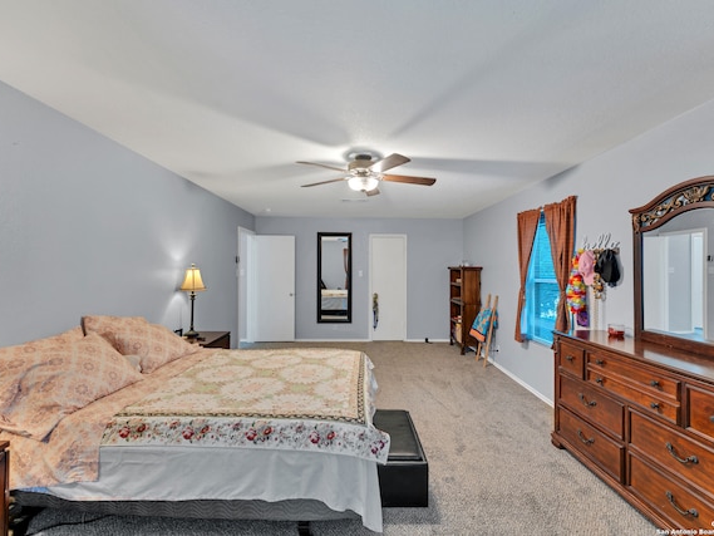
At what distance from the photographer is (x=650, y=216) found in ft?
7.71

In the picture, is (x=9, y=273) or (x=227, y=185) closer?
(x=9, y=273)

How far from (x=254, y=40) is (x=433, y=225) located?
534cm

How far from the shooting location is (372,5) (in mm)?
1301

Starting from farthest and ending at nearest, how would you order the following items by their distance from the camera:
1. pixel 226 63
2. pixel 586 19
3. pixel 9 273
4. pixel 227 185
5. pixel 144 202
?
pixel 227 185 > pixel 144 202 > pixel 9 273 > pixel 226 63 > pixel 586 19

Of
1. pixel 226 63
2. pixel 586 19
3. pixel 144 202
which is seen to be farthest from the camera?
pixel 144 202

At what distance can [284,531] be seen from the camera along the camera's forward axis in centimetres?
184

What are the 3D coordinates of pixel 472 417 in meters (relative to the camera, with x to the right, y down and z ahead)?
(1.11, 1.43, 3.23)

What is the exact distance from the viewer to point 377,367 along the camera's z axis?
485 centimetres

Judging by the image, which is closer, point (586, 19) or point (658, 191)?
point (586, 19)

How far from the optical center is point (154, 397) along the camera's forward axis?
1.97 m

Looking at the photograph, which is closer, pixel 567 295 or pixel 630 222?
pixel 630 222

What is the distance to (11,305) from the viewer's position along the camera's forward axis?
2.01 m

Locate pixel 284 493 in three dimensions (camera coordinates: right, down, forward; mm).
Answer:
(-359, 1125, 1700)

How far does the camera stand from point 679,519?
1.69 metres

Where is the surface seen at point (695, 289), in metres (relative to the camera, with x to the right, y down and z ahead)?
(2.06, 0.13, 2.03)

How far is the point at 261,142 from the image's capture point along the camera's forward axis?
8.73 feet

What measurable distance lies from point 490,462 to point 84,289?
3.22m

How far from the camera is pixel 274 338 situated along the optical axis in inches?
247

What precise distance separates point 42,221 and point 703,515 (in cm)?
395

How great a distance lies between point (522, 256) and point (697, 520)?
294 centimetres

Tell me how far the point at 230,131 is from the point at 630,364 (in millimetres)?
3033

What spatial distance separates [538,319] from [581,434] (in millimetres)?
1859
